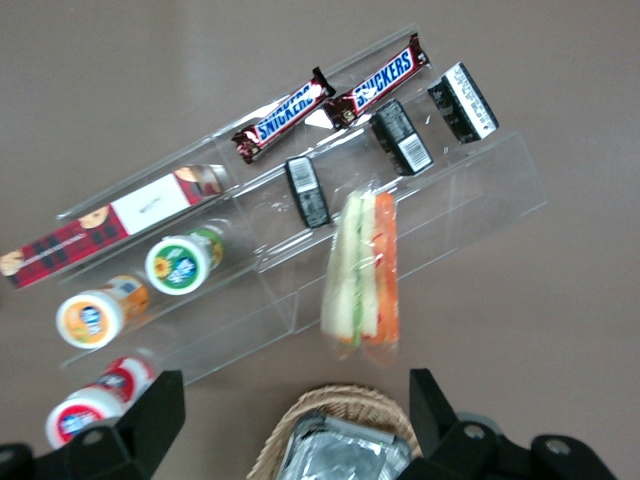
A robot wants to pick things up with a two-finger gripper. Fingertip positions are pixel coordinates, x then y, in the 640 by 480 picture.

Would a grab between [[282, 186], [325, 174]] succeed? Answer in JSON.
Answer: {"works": true}

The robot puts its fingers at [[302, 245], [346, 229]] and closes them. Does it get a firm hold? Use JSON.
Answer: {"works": false, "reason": "slips"}

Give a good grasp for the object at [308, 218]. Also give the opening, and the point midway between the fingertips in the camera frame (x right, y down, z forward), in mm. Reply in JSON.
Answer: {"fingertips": [[285, 199], [330, 183]], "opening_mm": 51, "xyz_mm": [-17, -51, 407]}

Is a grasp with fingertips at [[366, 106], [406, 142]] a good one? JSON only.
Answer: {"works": false, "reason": "finger_hits_object"}

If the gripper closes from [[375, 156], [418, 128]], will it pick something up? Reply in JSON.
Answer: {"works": true}

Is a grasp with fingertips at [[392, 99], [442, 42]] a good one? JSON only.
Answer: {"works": false, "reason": "misses"}

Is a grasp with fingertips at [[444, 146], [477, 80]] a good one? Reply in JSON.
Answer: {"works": true}

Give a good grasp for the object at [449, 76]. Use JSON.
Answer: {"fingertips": [[439, 68], [485, 140]]}

